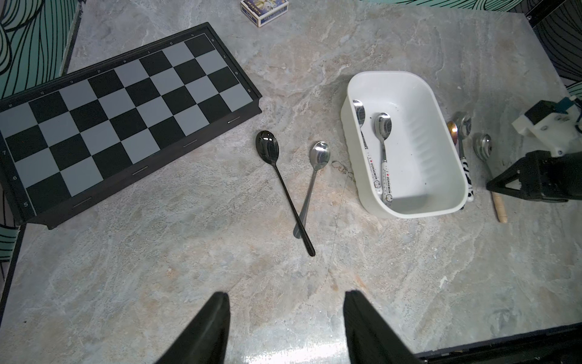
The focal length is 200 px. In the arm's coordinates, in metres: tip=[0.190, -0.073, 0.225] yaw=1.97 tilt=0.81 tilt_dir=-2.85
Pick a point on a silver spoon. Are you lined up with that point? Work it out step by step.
Silver spoon: at (320, 153)
Spot straight below the gripper: (270, 273)
Offset right in the picture ≈ 0.079 m
Offset up in the picture ≈ 0.179 m
Picture right, in the arm's axes = (cos(yaw), sin(yaw)) = (cos(1.97), sin(1.97)) = (-0.389, 0.921)
Picture up, in the arm's axes = (-sin(yaw), cos(yaw)) = (-0.921, -0.389)
Move = offset right × picture right + offset up × picture up = 0.079 × (-0.389, 0.921) + 0.179 × (-0.921, -0.389) = (-0.196, 0.003) m
Target = tip + move = (0.190, -0.073) + (-0.196, 0.003) = (-0.006, -0.070) m
Distance to move = √((-0.196)² + 0.003²) = 0.196 m
Lined up (within 0.02 m)? 0.196 ≥ 0.02, so no
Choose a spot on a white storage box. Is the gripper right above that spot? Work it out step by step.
White storage box: at (425, 170)
Spot straight below the gripper: (270, 273)
Offset right in the picture ≈ 0.282 m
Offset up in the picture ≈ 0.165 m
Picture right, in the arm's axes = (cos(yaw), sin(yaw)) = (cos(1.97), sin(1.97)) = (-0.389, 0.921)
Picture up, in the arm's axes = (-sin(yaw), cos(yaw)) = (-0.921, -0.389)
Move = offset right × picture right + offset up × picture up = 0.282 × (-0.389, 0.921) + 0.165 × (-0.921, -0.389) = (-0.262, 0.196) m
Target = tip + move = (0.190, -0.073) + (-0.262, 0.196) = (-0.072, 0.123) m
Distance to move = √((-0.262)² + 0.196²) = 0.327 m
Lined up (within 0.02 m)? 0.327 ≥ 0.02, so no
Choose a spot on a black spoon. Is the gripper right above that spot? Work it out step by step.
Black spoon: at (265, 142)
Spot straight below the gripper: (270, 273)
Offset right in the picture ≈ -0.015 m
Offset up in the picture ≈ 0.191 m
Picture right, in the arm's axes = (cos(yaw), sin(yaw)) = (cos(1.97), sin(1.97)) = (-0.389, 0.921)
Picture up, in the arm's axes = (-sin(yaw), cos(yaw)) = (-0.921, -0.389)
Move = offset right × picture right + offset up × picture up = -0.015 × (-0.389, 0.921) + 0.191 × (-0.921, -0.389) = (-0.170, -0.088) m
Target = tip + move = (0.190, -0.073) + (-0.170, -0.088) = (0.020, -0.161) m
Distance to move = √((-0.170)² + (-0.088)²) = 0.191 m
Lined up (within 0.02 m)? 0.191 ≥ 0.02, so no
